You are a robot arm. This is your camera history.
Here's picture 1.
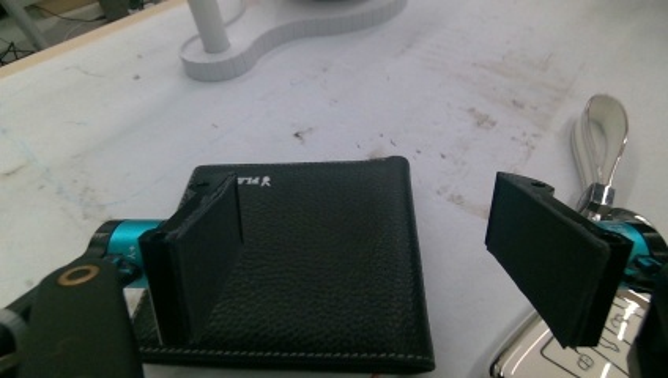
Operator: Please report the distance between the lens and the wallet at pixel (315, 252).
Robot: 0.146 metres
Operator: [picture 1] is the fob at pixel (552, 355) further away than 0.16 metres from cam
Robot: no
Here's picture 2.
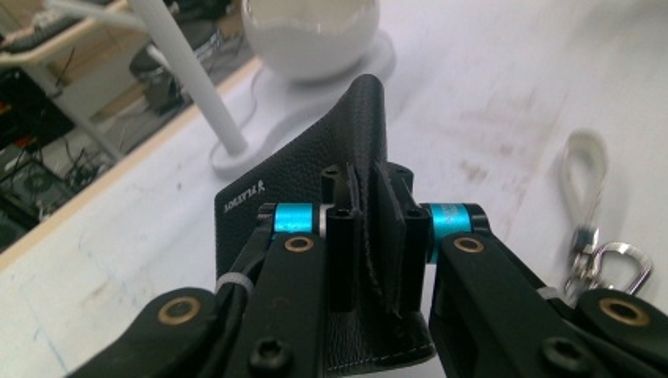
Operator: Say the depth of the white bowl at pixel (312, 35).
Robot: 0.298 metres
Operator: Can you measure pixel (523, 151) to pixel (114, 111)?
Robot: 2.466 metres
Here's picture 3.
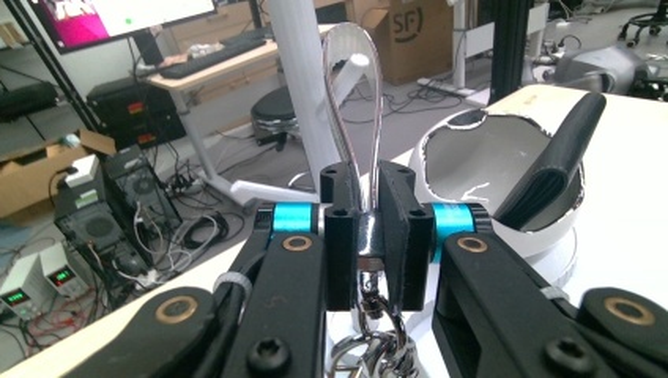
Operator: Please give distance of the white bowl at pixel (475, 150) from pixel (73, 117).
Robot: 2.835 metres
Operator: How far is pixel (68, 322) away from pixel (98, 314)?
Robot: 0.112 metres
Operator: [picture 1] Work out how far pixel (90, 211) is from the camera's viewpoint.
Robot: 0.185 metres
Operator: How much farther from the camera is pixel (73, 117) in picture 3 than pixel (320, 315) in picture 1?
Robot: 2.215 metres
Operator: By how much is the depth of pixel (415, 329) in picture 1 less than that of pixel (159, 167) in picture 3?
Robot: 1.844 metres
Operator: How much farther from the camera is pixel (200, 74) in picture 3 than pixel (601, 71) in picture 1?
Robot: 0.933 metres
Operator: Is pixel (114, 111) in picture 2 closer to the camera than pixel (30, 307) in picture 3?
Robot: no
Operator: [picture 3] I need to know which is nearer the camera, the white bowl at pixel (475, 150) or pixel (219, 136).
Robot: the white bowl at pixel (475, 150)
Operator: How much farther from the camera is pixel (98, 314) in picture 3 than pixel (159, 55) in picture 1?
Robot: 0.982 metres
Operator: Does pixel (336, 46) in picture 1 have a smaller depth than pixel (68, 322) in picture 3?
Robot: yes
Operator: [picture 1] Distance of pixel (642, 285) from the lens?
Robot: 0.072 metres
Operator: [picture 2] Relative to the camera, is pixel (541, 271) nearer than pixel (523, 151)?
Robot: yes
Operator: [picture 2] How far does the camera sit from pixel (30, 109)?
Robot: 1.893 metres
